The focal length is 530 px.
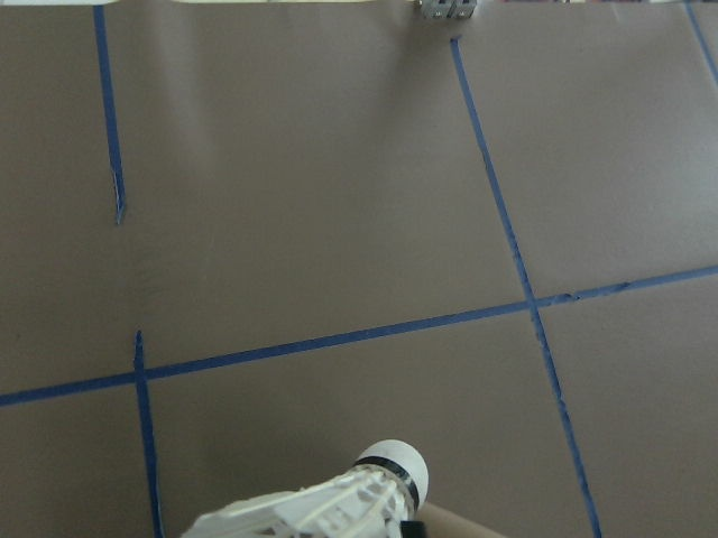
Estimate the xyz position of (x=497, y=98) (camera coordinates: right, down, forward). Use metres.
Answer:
(0.148, -0.193, 0.564)

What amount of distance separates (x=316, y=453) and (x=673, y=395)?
0.351 meters

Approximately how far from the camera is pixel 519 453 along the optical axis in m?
0.484

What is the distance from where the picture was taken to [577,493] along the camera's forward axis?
48.5cm

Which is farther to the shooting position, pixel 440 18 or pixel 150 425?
pixel 440 18

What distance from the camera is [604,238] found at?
21.44 inches

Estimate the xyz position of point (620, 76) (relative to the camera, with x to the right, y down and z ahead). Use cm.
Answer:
(29.4, -22.7, 59.0)

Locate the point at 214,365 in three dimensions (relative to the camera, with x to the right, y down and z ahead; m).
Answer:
(-0.127, 0.077, 0.468)

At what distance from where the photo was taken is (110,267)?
1.555 ft

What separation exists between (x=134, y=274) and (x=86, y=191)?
91 millimetres

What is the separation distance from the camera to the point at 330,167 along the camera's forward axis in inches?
20.54

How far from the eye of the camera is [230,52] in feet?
1.749

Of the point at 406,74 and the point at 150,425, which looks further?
the point at 406,74

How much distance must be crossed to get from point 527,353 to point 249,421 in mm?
267

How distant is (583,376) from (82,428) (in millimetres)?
456

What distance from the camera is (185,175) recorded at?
1.639 ft

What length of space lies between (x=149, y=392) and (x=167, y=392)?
0.050ft

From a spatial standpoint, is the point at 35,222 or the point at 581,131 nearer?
the point at 35,222

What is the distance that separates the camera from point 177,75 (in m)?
0.520

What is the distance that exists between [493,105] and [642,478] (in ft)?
1.301

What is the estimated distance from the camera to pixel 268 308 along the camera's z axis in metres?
0.483
